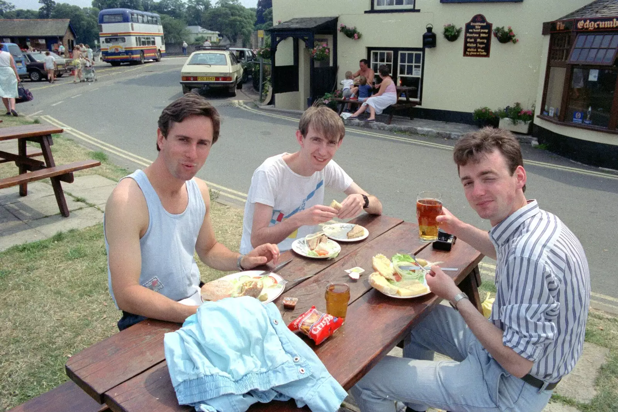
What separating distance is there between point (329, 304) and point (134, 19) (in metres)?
36.6

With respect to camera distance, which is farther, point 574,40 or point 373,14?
point 373,14

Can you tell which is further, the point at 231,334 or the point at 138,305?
the point at 138,305

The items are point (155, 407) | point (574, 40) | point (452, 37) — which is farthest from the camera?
point (452, 37)

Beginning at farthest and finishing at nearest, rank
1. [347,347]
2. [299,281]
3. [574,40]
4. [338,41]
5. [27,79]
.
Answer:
[27,79] → [338,41] → [574,40] → [299,281] → [347,347]

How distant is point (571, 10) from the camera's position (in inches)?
408

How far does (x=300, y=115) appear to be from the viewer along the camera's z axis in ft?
47.1

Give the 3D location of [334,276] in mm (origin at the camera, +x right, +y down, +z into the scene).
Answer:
(140, 385, 2475)

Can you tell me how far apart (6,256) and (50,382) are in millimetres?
2300

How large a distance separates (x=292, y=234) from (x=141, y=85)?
20.4 meters

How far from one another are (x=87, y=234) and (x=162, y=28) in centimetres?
3893

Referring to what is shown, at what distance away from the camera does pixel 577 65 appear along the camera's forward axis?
9.09 metres

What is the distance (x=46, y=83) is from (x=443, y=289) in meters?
25.7

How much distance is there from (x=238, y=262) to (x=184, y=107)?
0.91m

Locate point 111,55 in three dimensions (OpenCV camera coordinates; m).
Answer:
(-14.35, -10.94, 33.03)

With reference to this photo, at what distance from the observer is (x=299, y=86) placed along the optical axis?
16.5 metres

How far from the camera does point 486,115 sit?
38.1 ft

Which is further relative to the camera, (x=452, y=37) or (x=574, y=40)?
(x=452, y=37)

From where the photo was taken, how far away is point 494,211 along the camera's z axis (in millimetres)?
2033

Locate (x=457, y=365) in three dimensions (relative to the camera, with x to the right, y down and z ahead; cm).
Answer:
(71, 76, 217)

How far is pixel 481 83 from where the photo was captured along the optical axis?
12.0m

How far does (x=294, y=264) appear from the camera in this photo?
2.60 m

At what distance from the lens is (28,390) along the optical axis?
2.85 meters
